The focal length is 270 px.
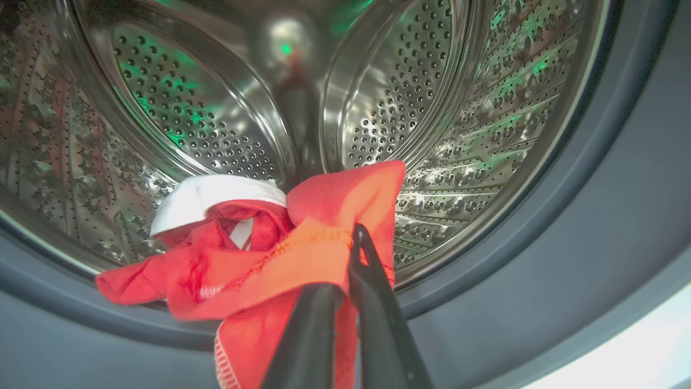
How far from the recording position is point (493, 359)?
0.401 feet

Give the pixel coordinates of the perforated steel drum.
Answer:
(459,107)

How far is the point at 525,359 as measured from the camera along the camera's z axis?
4.43 inches

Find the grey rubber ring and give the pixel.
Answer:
(567, 242)

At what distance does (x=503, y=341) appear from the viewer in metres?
0.12

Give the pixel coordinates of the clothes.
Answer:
(254, 270)
